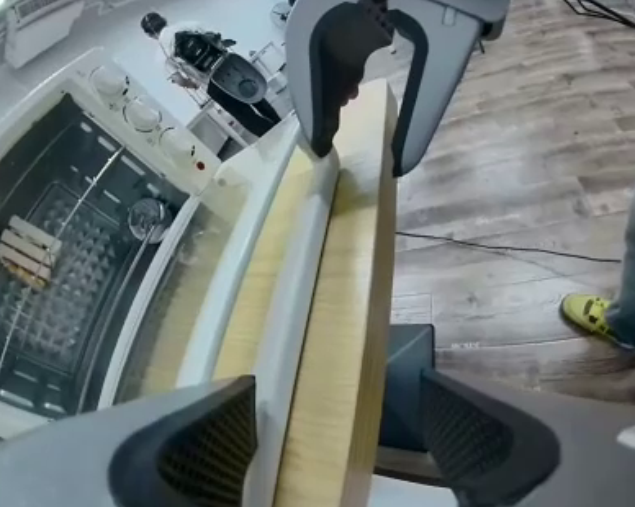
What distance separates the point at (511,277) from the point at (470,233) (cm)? Somewhere around 22.9 centimeters.
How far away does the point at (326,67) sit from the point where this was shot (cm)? Around 13.1 centimeters.
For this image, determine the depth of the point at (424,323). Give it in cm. 77.3 centimeters, roughly.
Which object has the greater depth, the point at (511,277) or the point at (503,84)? The point at (503,84) is further away.
